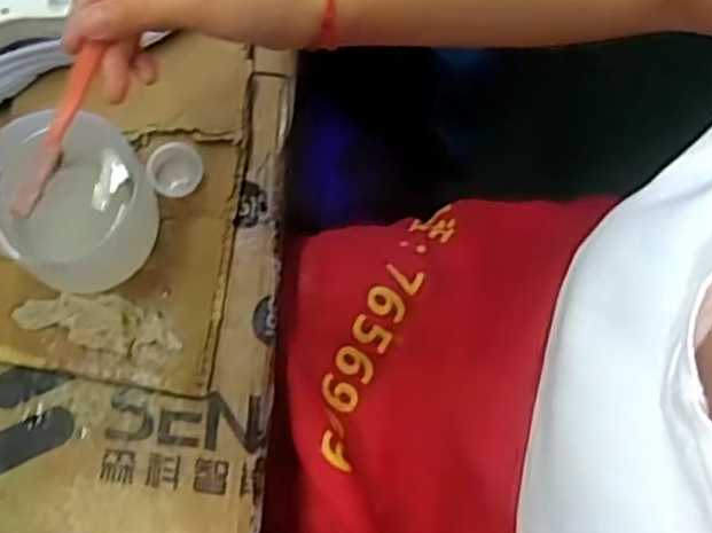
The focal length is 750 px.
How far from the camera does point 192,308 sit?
0.469m

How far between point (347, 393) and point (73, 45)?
308mm

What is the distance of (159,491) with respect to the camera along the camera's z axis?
450 millimetres

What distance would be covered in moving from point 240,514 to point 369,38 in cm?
28.0

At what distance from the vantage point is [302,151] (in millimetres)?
1262

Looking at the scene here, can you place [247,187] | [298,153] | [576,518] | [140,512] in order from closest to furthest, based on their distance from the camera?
[576,518] < [140,512] < [247,187] < [298,153]

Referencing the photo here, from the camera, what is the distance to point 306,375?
1.748 feet

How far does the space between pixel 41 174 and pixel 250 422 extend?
7.88 inches

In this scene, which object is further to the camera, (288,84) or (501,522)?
(288,84)

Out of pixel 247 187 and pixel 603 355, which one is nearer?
pixel 603 355

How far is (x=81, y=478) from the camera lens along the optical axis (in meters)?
0.445

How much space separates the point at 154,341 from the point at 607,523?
27.6cm

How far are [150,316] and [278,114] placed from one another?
0.548 feet

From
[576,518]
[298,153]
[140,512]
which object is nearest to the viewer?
[576,518]

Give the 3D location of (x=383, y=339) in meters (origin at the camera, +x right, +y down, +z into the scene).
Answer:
(0.015, 0.048, 0.538)

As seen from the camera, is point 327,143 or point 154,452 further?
point 327,143

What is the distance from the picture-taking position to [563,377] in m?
0.309

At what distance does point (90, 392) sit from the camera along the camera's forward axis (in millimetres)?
456

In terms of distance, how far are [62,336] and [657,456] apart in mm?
328

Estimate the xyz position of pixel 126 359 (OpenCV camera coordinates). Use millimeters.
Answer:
(-141, 57, 454)

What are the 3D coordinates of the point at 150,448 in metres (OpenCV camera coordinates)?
(-0.124, 0.108, 0.454)

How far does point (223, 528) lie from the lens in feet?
1.474

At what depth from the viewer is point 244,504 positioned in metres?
0.454
